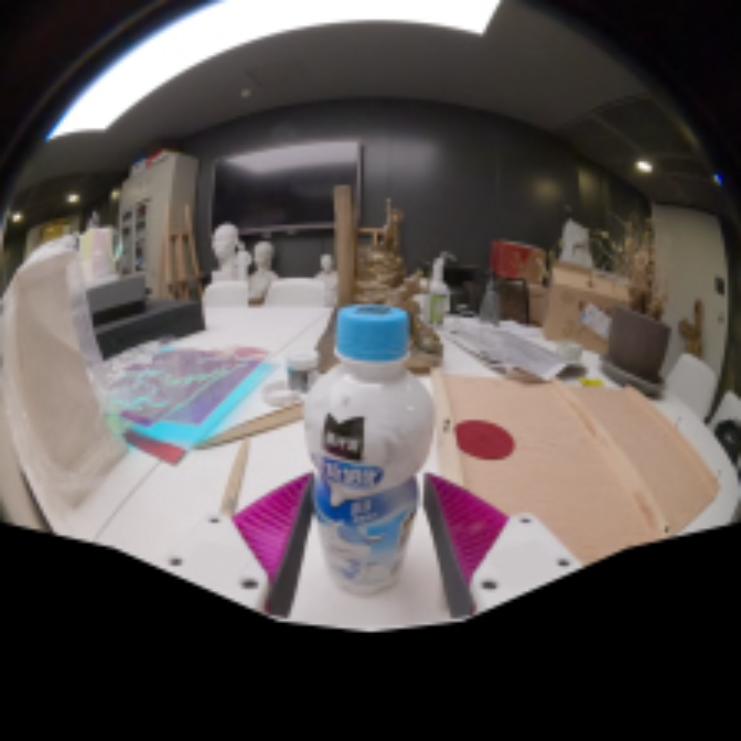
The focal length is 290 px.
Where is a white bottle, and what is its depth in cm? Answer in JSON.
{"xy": [368, 421], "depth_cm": 9.8}
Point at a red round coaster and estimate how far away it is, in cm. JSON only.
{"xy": [487, 441], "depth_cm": 36.2}
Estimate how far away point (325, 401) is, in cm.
10.4
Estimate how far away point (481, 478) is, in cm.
29.7
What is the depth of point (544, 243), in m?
2.23
